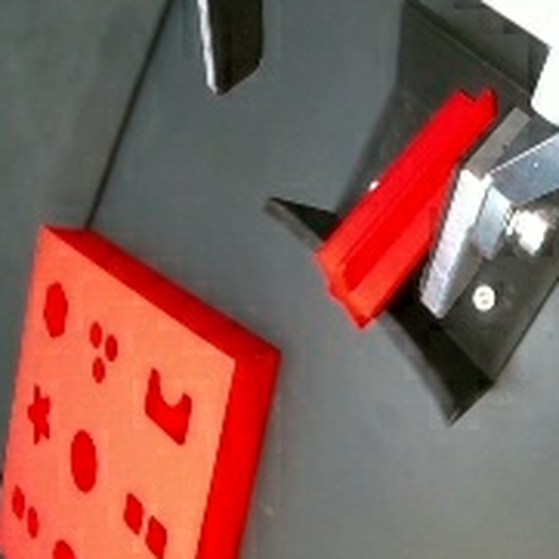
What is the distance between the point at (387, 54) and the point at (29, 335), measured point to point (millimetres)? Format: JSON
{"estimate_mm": 343}
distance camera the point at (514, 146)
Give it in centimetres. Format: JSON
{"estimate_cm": 10}
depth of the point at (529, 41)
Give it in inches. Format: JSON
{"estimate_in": 10}
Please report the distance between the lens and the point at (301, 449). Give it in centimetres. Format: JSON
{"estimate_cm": 32}
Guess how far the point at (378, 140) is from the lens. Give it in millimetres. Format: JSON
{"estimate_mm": 286}
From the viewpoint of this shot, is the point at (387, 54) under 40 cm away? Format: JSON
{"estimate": true}
